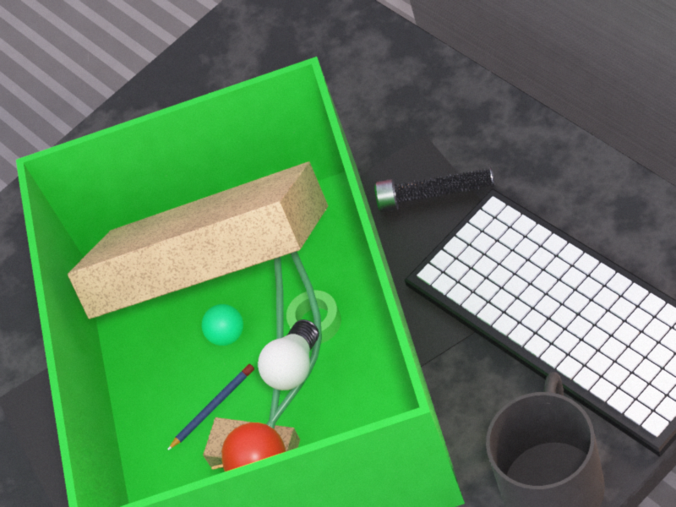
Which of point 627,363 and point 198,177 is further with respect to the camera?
point 198,177

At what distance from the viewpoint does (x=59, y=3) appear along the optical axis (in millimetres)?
2763

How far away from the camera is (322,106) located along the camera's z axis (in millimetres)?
1563

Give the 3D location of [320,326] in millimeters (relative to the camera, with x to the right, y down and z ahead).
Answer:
(-16, 67, 1478)

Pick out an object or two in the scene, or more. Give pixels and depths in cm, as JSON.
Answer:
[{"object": "box", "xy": [200, 241], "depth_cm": 142.4}, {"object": "pen", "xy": [212, 405], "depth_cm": 151.9}]

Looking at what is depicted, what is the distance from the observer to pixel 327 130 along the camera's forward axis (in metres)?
1.592

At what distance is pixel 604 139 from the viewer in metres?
1.953

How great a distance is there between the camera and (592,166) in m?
1.586

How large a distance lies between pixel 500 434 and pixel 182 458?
1.024 feet

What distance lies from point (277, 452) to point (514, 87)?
19.30 inches

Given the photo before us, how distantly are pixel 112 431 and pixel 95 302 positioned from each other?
0.443 ft

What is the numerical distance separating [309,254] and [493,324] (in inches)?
8.33

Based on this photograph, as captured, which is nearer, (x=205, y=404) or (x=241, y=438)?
(x=241, y=438)

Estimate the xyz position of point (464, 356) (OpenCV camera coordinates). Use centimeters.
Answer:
(11.7, 9.5, 149.9)

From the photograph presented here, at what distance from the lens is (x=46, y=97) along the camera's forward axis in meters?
2.647

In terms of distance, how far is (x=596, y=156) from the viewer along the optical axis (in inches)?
62.63

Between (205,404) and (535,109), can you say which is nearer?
(205,404)

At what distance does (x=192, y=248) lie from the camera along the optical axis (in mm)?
1429
